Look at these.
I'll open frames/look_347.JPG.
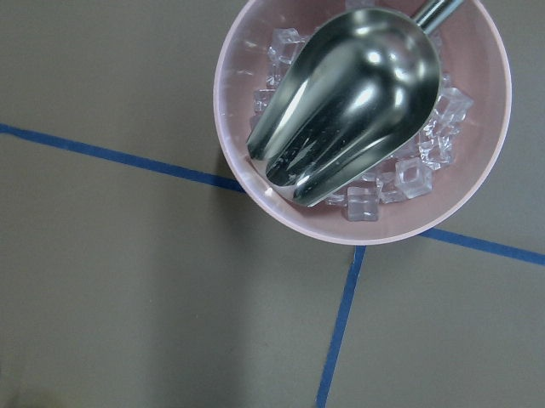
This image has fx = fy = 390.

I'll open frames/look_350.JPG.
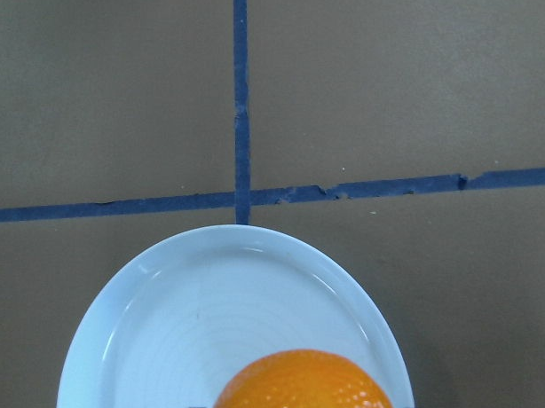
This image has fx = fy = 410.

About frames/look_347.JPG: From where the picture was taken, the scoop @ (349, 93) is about 27.6 cm away.
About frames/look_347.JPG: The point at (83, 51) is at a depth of 36.5 cm.
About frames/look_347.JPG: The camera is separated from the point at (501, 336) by 36.5 cm.
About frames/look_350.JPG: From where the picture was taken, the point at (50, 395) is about 24.9 cm away.
